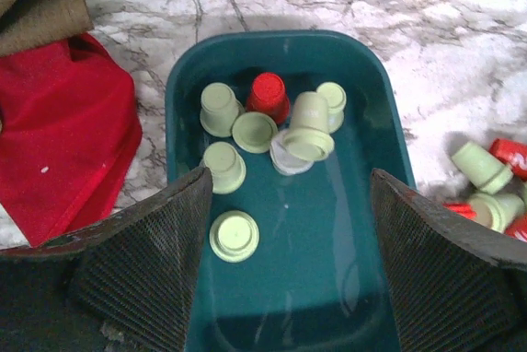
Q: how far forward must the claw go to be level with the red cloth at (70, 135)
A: 9.1 cm
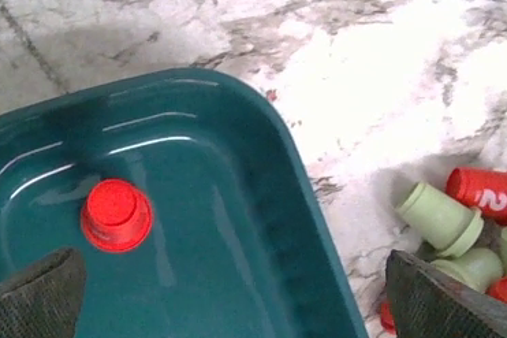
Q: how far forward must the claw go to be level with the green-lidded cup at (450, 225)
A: 10.1 cm
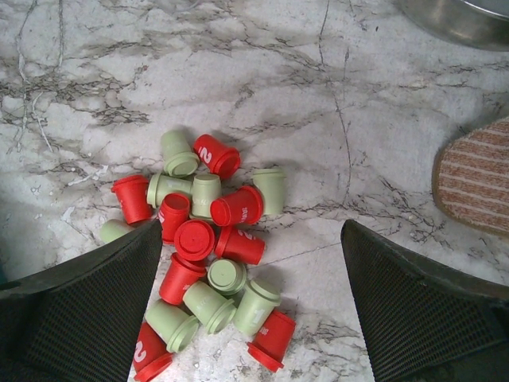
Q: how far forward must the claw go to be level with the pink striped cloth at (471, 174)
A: 12.1 cm
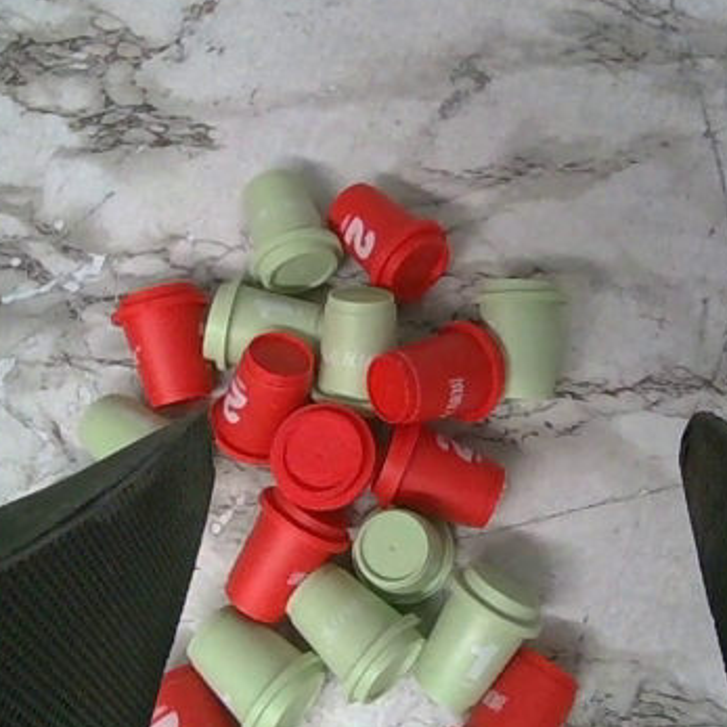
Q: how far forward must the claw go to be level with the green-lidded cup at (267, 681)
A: 0.7 cm
